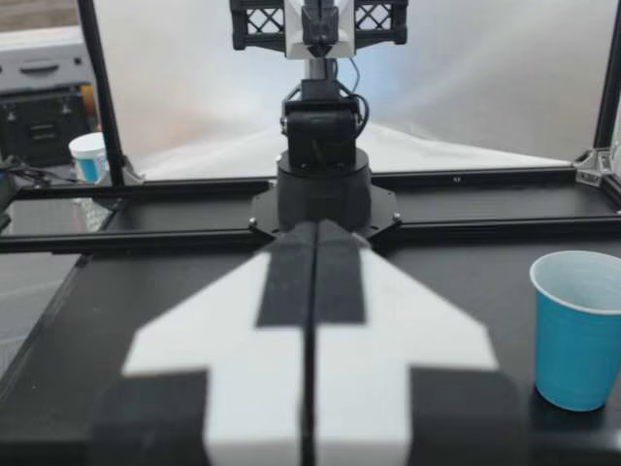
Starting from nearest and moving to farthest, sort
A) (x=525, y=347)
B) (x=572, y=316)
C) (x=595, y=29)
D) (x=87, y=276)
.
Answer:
(x=572, y=316)
(x=525, y=347)
(x=87, y=276)
(x=595, y=29)

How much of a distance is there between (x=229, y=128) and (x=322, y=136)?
13.62 inches

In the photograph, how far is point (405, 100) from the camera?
3.479 feet

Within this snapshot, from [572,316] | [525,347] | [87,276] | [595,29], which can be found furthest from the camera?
[595,29]

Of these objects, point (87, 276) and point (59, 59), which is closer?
point (87, 276)

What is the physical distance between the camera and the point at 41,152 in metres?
3.15

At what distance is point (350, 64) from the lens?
3.382ft

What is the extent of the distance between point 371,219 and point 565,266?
304 millimetres

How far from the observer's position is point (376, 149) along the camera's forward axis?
1090 mm

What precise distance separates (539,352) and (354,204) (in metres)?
0.33

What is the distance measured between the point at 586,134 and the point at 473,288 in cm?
46.9

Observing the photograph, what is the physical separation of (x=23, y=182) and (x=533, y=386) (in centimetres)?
85.3

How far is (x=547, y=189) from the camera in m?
0.97

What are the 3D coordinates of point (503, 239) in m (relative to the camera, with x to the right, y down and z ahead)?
(0.261, -0.003, 0.826)

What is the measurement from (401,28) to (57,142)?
287.1 cm

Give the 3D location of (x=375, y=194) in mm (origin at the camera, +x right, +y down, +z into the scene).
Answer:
(99, -69, 897)

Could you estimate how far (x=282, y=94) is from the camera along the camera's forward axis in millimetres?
1025

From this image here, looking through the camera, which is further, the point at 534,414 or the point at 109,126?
the point at 109,126

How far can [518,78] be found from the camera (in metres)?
1.01

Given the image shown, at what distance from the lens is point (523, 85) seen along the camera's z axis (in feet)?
3.32

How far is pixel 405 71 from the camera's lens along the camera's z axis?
40.77 inches

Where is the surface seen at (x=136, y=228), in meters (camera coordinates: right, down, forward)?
(-0.244, -0.019, 0.880)

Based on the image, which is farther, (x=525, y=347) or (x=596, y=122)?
(x=596, y=122)
